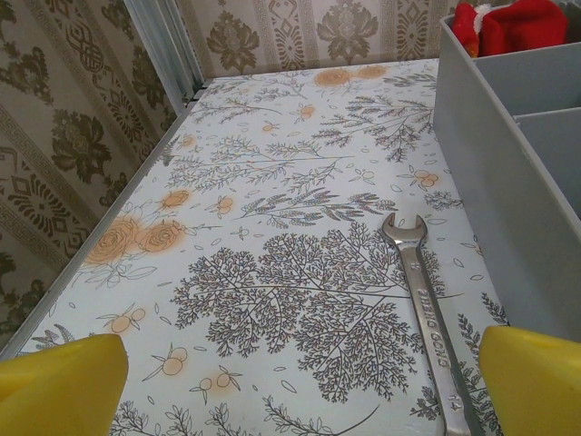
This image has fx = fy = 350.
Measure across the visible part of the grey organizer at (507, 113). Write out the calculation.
Real size ≈ 13.2 cm
Edges: (507, 54), (507, 313)
Size in pixels = 313 - 54 = 259 px
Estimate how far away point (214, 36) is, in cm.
43.9
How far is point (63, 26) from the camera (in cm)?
31.6
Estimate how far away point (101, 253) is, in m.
0.253
